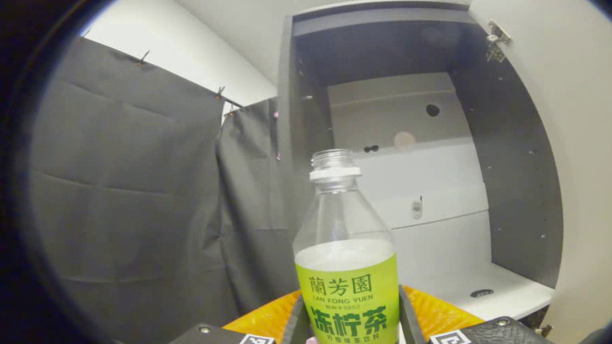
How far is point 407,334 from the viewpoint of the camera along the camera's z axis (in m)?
0.069

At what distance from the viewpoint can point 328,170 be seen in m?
0.123

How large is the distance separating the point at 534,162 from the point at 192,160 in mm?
1236

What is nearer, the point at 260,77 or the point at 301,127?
the point at 301,127

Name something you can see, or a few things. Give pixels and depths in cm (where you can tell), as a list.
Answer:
- cabinet door (593,166)
- open cabinet (402,166): 50.1 cm
- clear uncapped bottle (348,308)

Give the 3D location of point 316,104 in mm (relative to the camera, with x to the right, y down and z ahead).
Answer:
(18, -158, 429)

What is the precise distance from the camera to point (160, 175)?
818 millimetres

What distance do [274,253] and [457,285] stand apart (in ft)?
2.407

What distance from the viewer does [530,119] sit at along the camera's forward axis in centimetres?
19.5

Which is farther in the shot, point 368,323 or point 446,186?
point 446,186

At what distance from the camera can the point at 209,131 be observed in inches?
45.05

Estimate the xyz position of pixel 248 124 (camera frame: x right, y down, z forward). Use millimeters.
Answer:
(-339, -305, 1201)

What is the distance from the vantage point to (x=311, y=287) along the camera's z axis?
0.105 meters

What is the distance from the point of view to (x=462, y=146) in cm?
45.5

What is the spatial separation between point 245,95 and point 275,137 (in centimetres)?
125.9

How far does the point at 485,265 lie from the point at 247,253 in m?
0.926

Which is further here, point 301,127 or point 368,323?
point 301,127

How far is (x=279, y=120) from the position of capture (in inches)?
10.53
